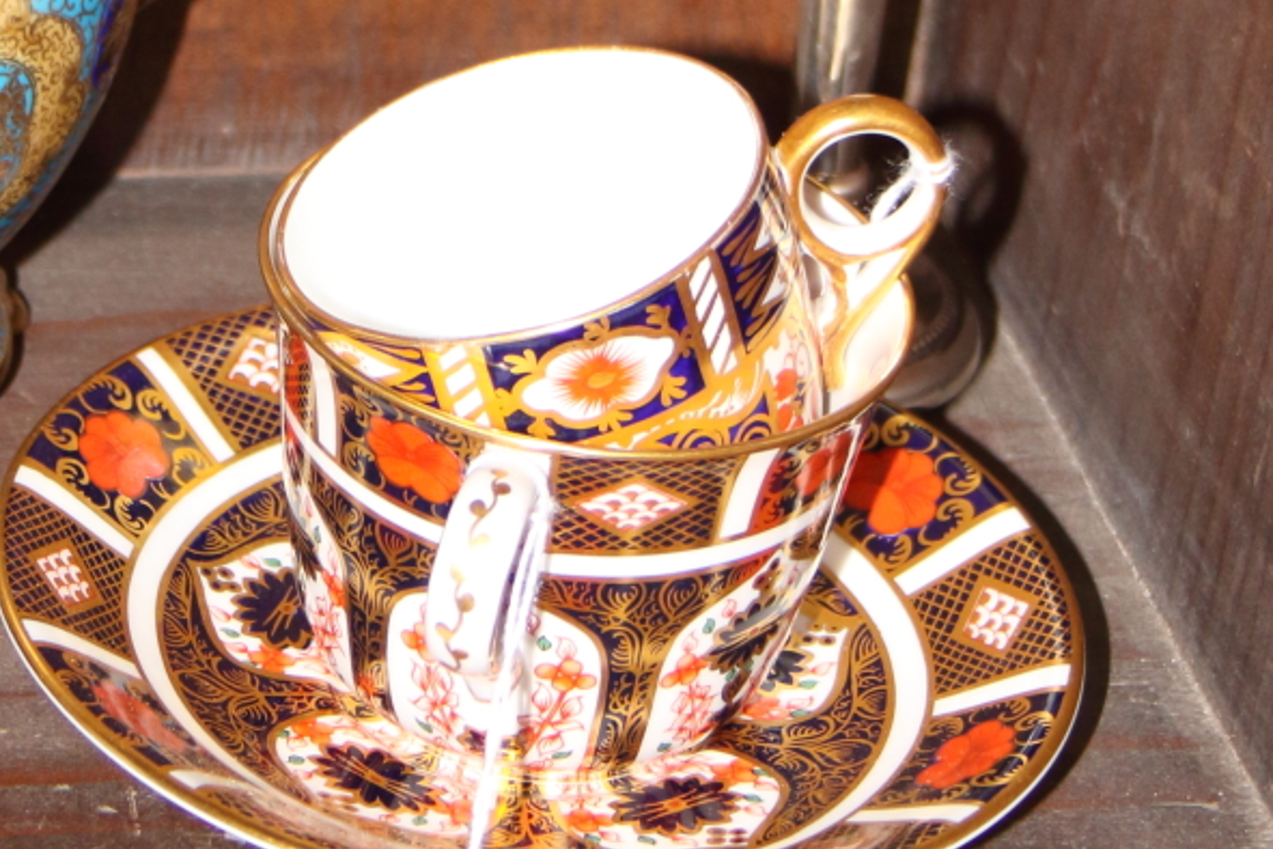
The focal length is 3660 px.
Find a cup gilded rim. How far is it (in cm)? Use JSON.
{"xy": [563, 447], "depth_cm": 43.9}
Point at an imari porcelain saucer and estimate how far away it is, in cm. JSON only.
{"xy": [388, 809], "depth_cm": 47.0}
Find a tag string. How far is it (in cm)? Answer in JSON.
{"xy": [498, 731], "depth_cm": 45.9}
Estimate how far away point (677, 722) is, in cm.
47.2
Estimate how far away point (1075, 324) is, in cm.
55.9
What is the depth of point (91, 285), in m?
0.586
